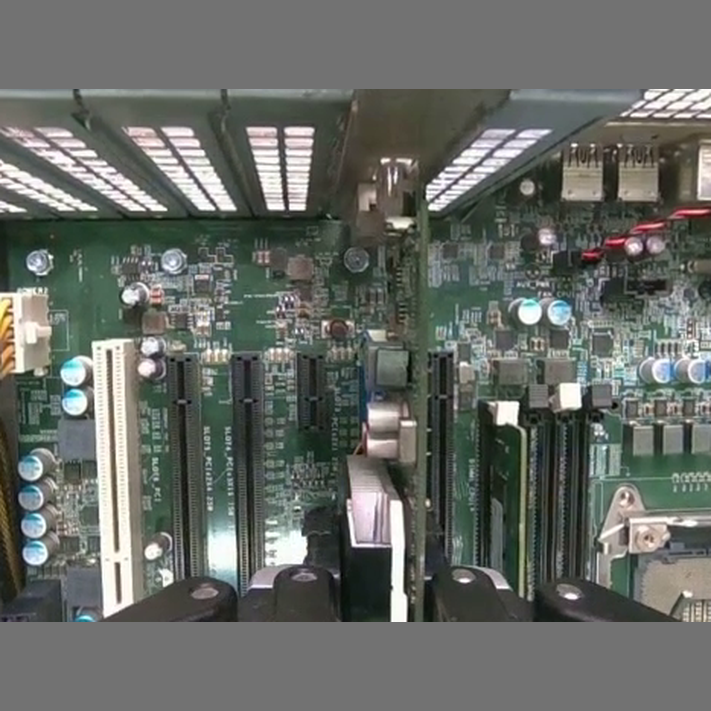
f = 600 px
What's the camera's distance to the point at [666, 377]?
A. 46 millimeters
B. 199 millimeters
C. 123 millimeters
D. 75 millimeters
B.

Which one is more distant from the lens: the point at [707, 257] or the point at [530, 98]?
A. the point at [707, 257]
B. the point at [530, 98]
A.

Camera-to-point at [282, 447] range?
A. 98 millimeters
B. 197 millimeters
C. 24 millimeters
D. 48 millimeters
B.

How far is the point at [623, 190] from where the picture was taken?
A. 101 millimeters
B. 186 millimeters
B.

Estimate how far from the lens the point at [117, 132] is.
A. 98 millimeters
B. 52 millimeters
A.

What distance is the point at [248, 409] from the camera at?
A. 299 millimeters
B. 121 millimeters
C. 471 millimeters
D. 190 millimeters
D.

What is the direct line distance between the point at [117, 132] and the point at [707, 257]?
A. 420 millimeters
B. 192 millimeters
B.

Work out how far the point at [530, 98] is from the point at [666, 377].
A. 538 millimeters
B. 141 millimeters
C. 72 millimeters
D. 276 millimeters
B.

